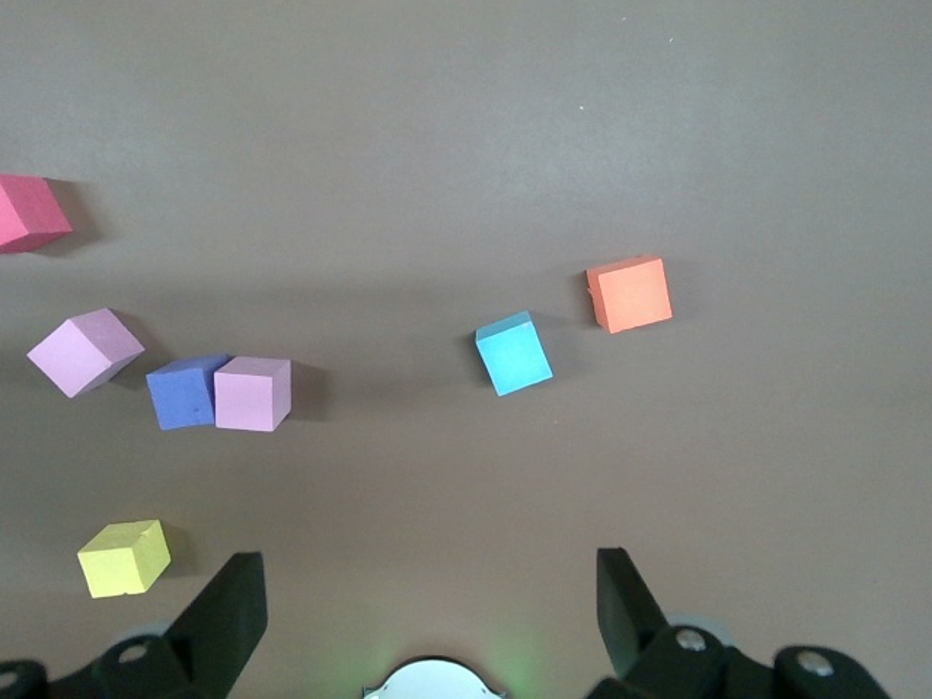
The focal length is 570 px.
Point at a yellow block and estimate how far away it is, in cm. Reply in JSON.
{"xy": [124, 559], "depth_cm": 61.3}
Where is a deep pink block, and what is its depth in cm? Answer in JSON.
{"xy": [34, 219], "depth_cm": 54.3}
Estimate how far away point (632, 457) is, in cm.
63.3
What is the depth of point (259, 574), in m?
0.15
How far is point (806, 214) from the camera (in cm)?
56.3
